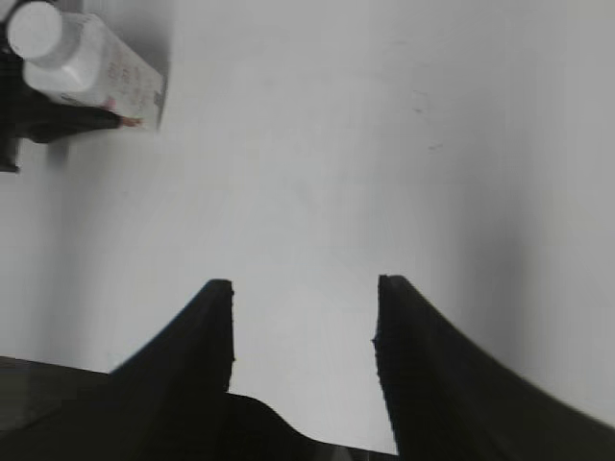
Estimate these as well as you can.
[request] The bottle near (95, 62): left or right of the hand?
[reply] Left.
[request] Teleop check: in the wrist view, should I jog up or down to line up with the bottle near (95, 62), and how far? [cm] Round it. Write numbers in words.
[reply] Up three centimetres.
[request] How far past the fingertips, in the pointing direction, is the bottle near (95, 62)? [cm] Round it. Write numbers in words.
[reply] Twenty-four centimetres.
